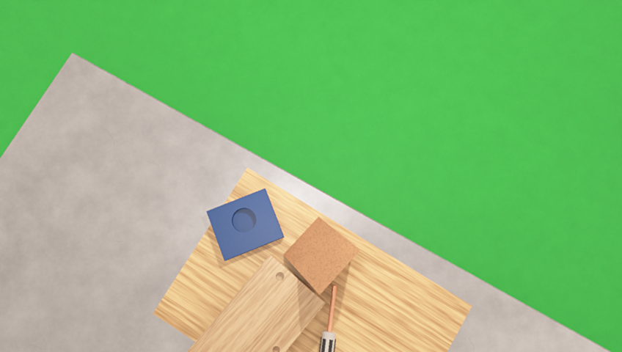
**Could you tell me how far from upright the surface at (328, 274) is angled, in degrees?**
37 degrees

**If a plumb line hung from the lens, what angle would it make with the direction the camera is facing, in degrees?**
9 degrees

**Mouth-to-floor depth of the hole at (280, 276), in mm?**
7 mm

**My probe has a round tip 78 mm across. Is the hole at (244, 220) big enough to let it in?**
No

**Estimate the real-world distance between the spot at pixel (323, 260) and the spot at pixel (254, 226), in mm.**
136 mm

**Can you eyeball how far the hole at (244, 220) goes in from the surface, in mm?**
11 mm

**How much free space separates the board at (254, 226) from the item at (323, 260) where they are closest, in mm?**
18 mm

